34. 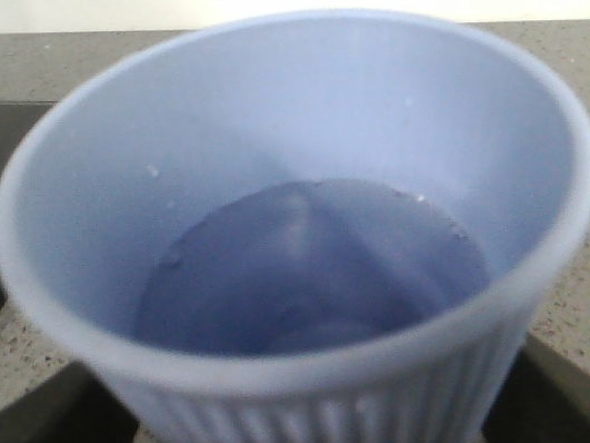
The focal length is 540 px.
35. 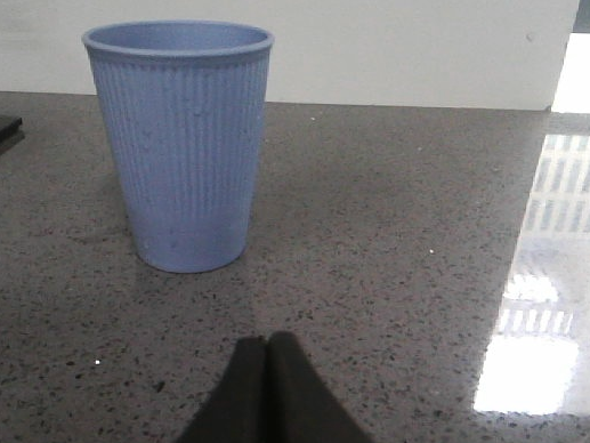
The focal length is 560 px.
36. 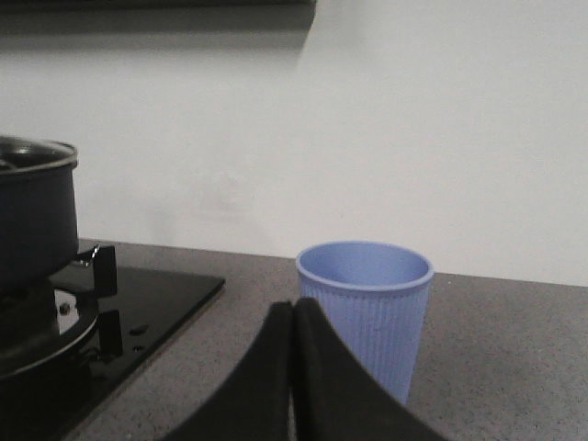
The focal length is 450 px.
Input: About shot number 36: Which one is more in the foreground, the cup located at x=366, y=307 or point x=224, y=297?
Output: the cup located at x=366, y=307
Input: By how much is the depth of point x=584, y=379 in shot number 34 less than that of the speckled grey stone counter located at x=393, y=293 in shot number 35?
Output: 7.2 inches
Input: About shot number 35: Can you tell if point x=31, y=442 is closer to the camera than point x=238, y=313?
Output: yep
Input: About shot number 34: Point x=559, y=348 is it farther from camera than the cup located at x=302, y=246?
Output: yep
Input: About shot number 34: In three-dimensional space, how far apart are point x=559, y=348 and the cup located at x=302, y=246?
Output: 3.7 inches
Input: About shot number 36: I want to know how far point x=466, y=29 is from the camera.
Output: 19.4 inches
